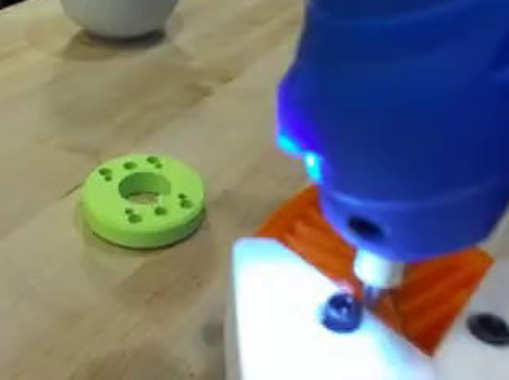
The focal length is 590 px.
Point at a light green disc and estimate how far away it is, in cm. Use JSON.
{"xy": [142, 189], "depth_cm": 44.3}
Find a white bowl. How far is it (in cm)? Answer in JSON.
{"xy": [114, 12], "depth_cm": 61.4}
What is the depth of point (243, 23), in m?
0.73
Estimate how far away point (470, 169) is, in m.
0.11
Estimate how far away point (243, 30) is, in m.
0.71
